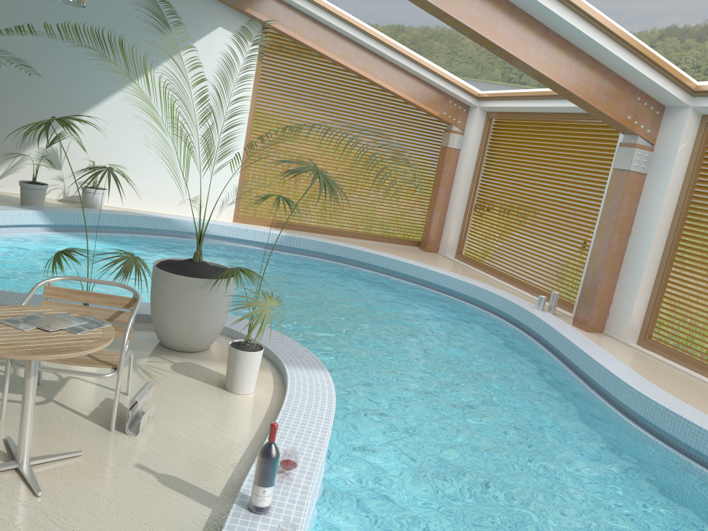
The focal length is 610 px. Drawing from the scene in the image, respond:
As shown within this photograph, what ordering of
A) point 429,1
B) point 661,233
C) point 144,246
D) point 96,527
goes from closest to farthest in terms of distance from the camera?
point 96,527, point 429,1, point 661,233, point 144,246

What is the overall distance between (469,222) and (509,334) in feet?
15.2

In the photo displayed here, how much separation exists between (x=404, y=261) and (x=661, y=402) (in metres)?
5.58

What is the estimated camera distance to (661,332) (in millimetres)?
14735

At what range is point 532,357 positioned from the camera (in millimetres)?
7502

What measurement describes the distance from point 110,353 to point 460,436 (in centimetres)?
276

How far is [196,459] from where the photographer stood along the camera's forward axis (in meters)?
3.37

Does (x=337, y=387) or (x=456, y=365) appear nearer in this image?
(x=337, y=387)

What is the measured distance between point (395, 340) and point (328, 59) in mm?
6461

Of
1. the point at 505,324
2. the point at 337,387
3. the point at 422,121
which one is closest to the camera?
the point at 337,387

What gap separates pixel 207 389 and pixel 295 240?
6.97m

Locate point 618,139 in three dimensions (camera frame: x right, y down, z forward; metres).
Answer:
(3.67, -1.75, 8.50)

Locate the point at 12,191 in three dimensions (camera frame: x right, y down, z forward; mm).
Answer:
(-5751, -1241, 10334)

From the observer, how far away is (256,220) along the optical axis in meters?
12.0

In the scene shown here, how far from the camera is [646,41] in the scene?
49.4ft

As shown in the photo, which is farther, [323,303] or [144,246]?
[144,246]

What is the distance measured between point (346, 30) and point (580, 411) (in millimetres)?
7789

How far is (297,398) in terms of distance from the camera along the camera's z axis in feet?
13.8

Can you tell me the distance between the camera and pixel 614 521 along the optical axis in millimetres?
4061

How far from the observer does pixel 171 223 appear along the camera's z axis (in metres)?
10.5

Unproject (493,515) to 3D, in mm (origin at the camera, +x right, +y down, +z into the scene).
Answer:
(877, 1573, 3858)

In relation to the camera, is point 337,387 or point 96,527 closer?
point 96,527

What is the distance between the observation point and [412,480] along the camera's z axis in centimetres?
409
